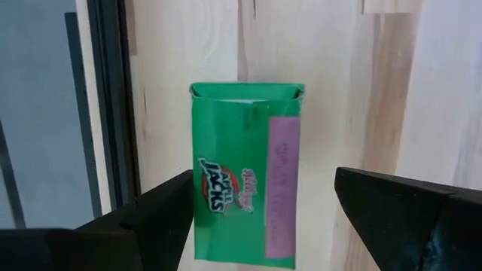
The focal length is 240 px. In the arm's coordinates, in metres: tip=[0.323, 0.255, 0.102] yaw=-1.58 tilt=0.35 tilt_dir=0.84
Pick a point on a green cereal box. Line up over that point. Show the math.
Green cereal box: pixel (247, 196)
Spot straight below the gripper: (265, 180)
Error right in the picture ≈ -0.001 m
Error up in the picture ≈ 0.002 m
Picture right, in the arm's axes = (cos(yaw), sin(yaw)) = (cos(-1.58), sin(-1.58)) = (-0.009, -1.000)
Picture up, in the arm's axes = (-sin(yaw), cos(yaw)) = (1.000, -0.009)
Move = error right × picture right + error up × picture up = -0.001 × (-0.009, -1.000) + 0.002 × (1.000, -0.009) = (0.002, 0.001) m
New position = tip + move = (0.323, 0.255) + (0.002, 0.001) = (0.325, 0.256) m
Length of the move = √(0.002² + 0.001²) = 0.002 m
Already lined up (within 0.02 m)? 0.002 < 0.02, so yes
